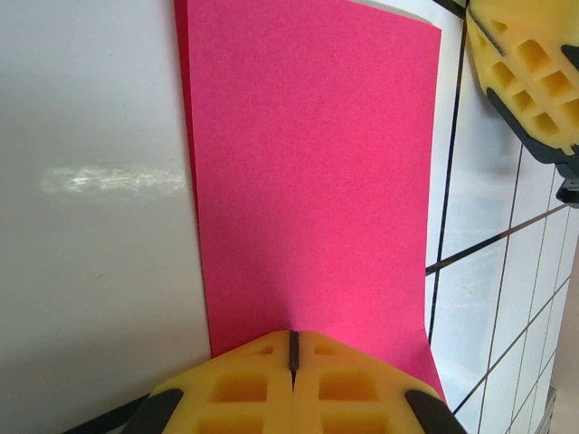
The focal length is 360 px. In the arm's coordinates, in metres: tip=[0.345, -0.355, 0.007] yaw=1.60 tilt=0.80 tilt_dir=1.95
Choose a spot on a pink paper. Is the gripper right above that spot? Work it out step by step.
Pink paper: at (312, 95)
Where the gripper would land: (286, 345)
Error right in the picture ≈ 0.008 m
Error up in the picture ≈ 0.064 m
Picture right, in the arm's axes = (cos(yaw), sin(yaw)) = (cos(1.60), sin(1.60)) = (-0.029, 1.000)
Picture up, in the arm's axes = (-sin(yaw), cos(yaw)) = (-1.000, -0.029)
Move = error right × picture right + error up × picture up = 0.008 × (-0.029, 1.000) + 0.064 × (-1.000, -0.029) = (-0.064, 0.006) m
Goal = tip + move = (0.345, -0.355) + (-0.064, 0.006) = (0.281, -0.349) m
Distance to move = √((-0.064)² + 0.006²) = 0.064 m
Lined up (within 0.02 m)? 0.064 ≥ 0.02, so no
